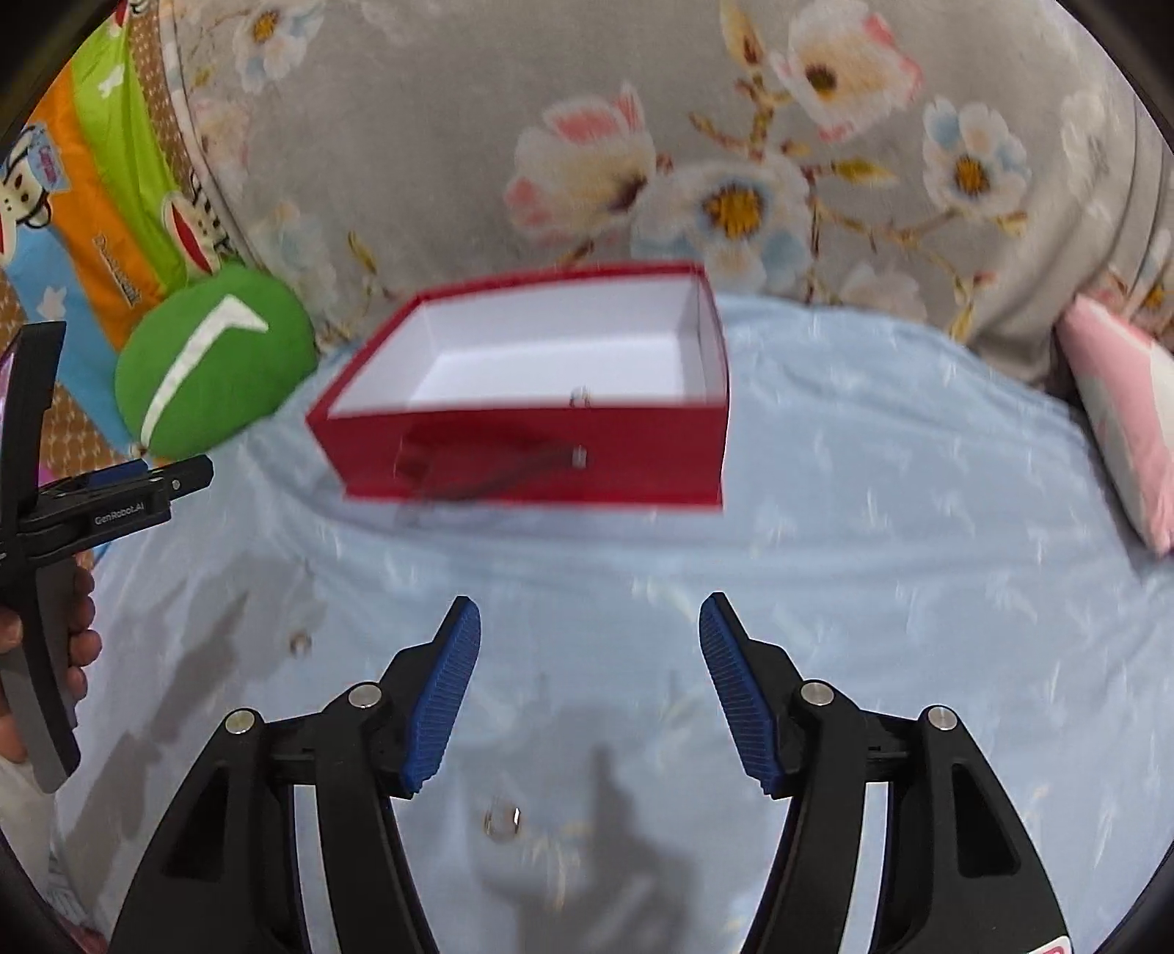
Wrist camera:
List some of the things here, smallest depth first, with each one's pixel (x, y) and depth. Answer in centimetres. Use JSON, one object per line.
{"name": "small metal ring", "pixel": [503, 831], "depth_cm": 17.1}
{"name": "small metal ring", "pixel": [300, 644], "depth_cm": 25.8}
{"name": "red box", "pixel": [600, 385], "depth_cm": 43.9}

